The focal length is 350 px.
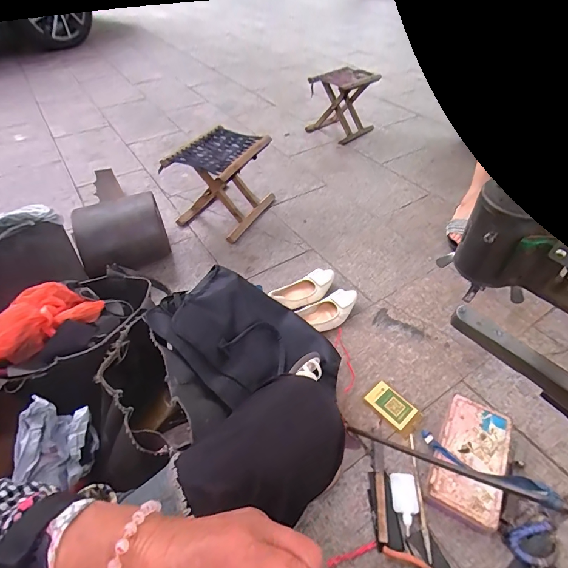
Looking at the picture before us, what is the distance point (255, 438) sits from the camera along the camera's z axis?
311 mm

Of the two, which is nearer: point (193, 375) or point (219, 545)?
point (219, 545)

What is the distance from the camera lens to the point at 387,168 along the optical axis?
128.2 cm

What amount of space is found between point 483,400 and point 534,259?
0.603 meters

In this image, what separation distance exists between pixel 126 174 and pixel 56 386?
110.2 centimetres

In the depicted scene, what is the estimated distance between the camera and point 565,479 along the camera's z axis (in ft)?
2.132

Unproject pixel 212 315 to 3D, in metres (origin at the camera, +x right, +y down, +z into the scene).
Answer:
(-0.140, 0.063, 0.694)

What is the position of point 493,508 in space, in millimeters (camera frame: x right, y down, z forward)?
(355, 380, 598)

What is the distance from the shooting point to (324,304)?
3.018 feet

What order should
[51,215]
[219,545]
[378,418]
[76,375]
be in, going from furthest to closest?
[51,215] > [378,418] > [76,375] > [219,545]

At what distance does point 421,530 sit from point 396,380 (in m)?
0.283

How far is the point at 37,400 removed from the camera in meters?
0.570

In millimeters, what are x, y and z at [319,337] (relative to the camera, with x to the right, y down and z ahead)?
(78, 118, 779)

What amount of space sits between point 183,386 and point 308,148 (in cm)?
109.3

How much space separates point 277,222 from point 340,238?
21.7 cm

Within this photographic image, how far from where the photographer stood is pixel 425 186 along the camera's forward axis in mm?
1276

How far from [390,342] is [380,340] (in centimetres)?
2.3

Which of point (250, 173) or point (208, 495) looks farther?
point (250, 173)

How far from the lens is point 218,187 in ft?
3.397

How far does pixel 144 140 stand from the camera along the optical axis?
58.89 inches

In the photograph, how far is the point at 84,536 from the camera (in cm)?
22.8

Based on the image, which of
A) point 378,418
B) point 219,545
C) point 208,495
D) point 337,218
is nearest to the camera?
point 219,545

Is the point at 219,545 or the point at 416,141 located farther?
the point at 416,141
